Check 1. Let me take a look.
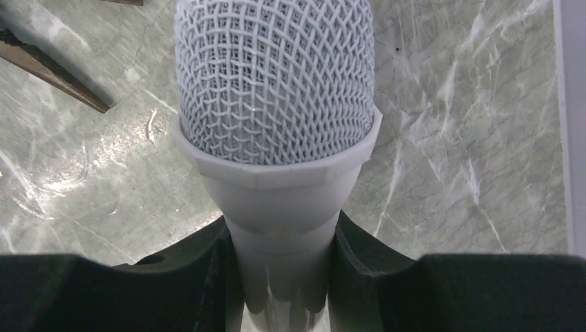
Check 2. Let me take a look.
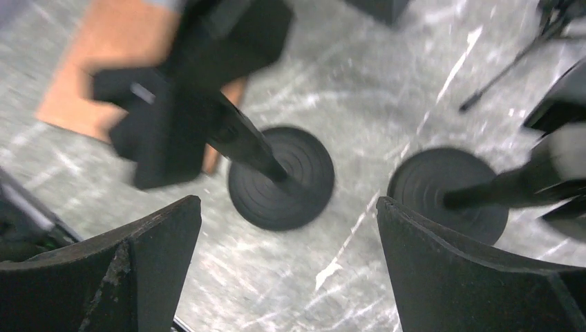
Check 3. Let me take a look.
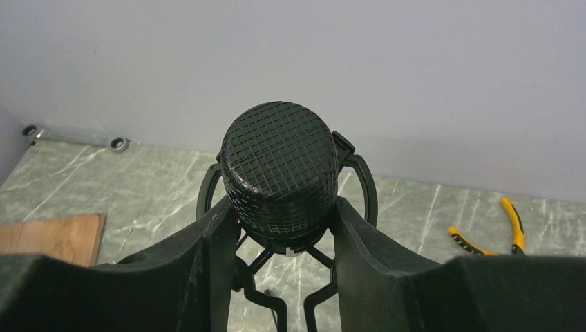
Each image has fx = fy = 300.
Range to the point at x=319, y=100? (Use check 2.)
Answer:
About 326 mm.
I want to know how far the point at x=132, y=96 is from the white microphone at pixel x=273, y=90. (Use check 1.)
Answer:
I'd say 89 mm.
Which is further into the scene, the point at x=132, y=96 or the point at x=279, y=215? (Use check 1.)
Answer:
The point at x=132, y=96 sits farther back.
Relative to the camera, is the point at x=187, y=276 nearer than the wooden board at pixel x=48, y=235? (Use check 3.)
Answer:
Yes
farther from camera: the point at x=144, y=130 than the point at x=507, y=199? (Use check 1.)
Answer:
No
